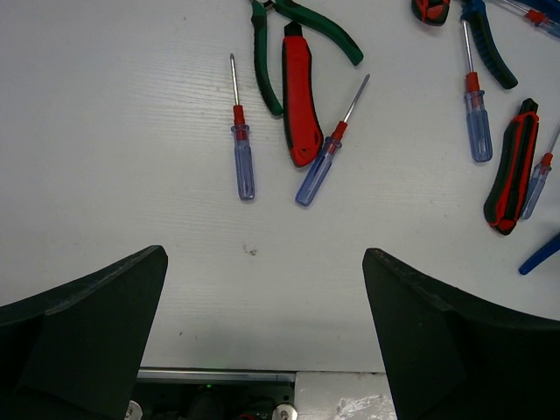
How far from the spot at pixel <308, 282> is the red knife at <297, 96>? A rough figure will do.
205 mm

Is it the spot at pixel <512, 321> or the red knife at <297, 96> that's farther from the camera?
the red knife at <297, 96>

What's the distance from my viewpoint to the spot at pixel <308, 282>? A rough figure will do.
391 mm

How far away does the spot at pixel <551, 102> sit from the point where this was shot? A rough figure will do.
405 mm

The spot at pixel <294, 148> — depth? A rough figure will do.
364 mm

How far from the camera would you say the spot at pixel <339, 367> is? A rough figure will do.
398 mm

